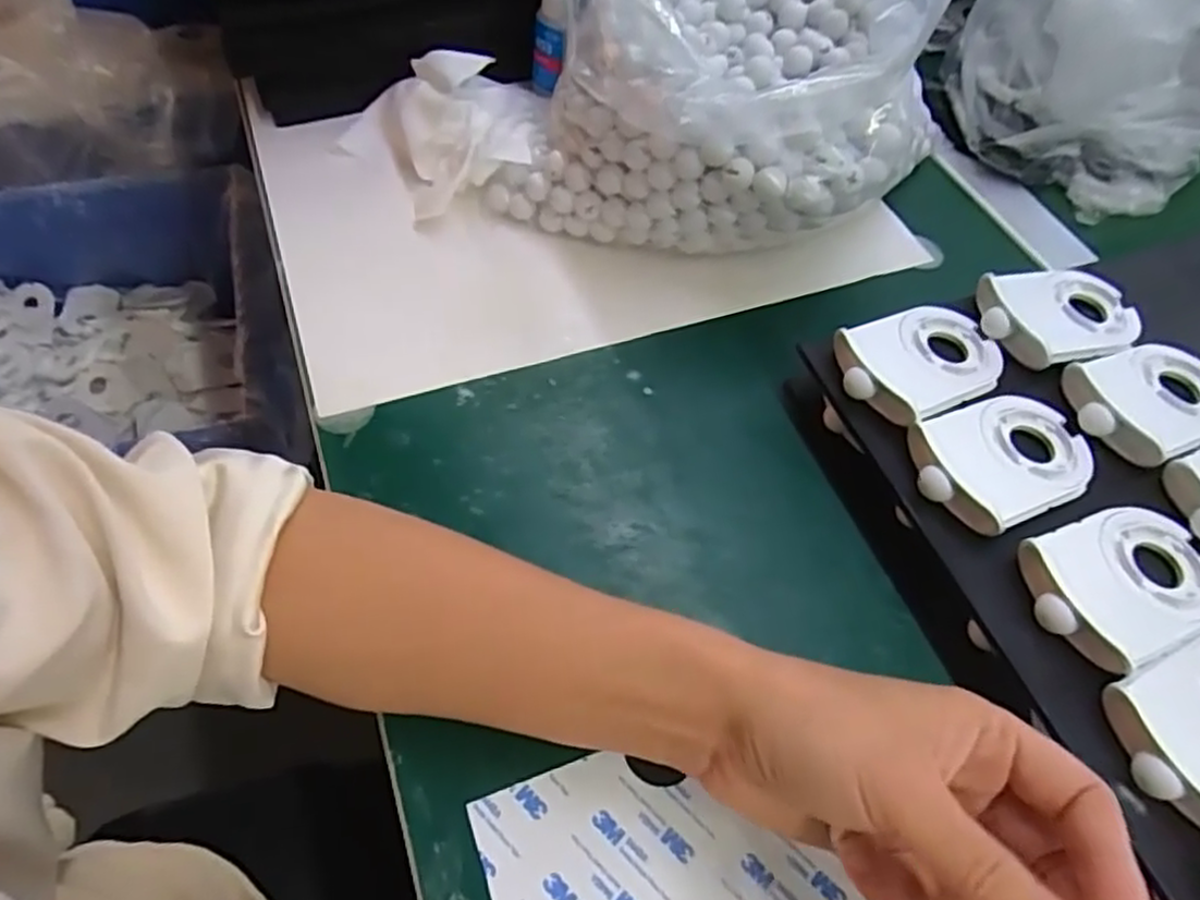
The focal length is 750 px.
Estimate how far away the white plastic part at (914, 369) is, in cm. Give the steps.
Edges: (844, 388), (999, 346)
Real span ≈ 7.8 cm
Span in the image = √((999 - 844)² + (388 - 346)²) = 161 px
Depth = focal length × real span / span in the image = 750 × 7.8 / 161 = 36.3 cm
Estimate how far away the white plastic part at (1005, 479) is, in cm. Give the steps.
Edges: (919, 492), (1082, 436)
Real span ≈ 7.8 cm
Span in the image = √((1082 - 919)² + (492 - 436)²) = 172 px
Depth = focal length × real span / span in the image = 750 × 7.8 / 172 = 34.0 cm
